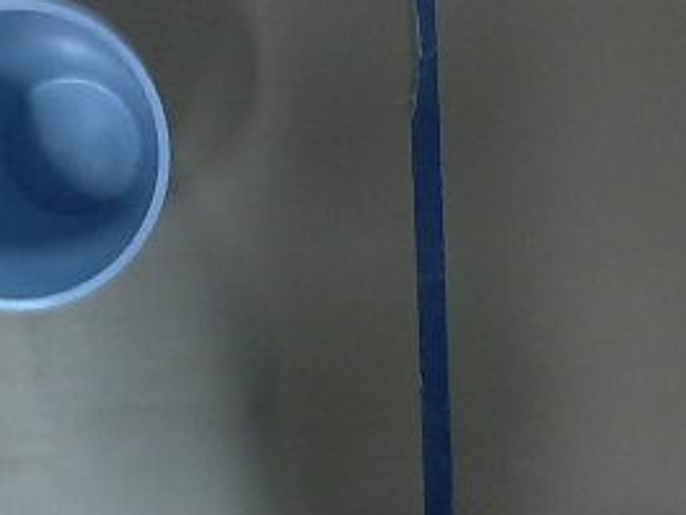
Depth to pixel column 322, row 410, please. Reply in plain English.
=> From where the picture was taken, pixel column 322, row 410 is about 40.3 centimetres away.
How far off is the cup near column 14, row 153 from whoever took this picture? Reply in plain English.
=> The distance between the lens and the cup near column 14, row 153 is 37.5 centimetres.
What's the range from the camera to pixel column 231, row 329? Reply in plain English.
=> The distance from the camera to pixel column 231, row 329 comes out to 39.8 centimetres.
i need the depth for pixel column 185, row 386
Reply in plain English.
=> The range from the camera to pixel column 185, row 386 is 39.9 centimetres.
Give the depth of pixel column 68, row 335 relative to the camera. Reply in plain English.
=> From the lens, pixel column 68, row 335 is about 39.4 centimetres away.
